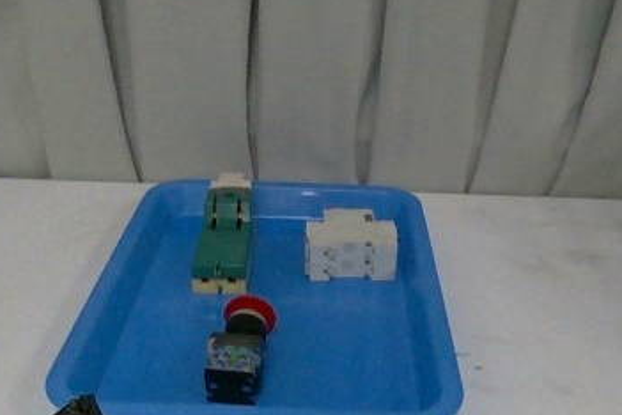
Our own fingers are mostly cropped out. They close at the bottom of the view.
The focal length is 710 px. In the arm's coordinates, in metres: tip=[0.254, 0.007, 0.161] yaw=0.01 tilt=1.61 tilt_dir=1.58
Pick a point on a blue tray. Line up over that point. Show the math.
Blue tray: pixel (431, 369)
Where the gripper would land: below the image
Gap right in the image ~ 0.079 m
Gap up in the image ~ 0.305 m
Image right, in the arm's axes = (cos(yaw), sin(yaw)) = (cos(0.01), sin(0.01)) = (1.000, 0.010)
Image up, in the arm's axes = (-sin(yaw), cos(yaw)) = (-0.010, 1.000)
Move = gap right * image right + gap up * image up = 0.079 * (1.000, 0.010) + 0.305 * (-0.010, 1.000) = (0.076, 0.306) m
Target = tip + move = (0.254, 0.007) + (0.076, 0.306) = (0.330, 0.313) m
Length of the move = sqrt(0.076**2 + 0.306**2) = 0.315 m
Lined up already (within 0.02 m)? 0.315 >= 0.02, so no
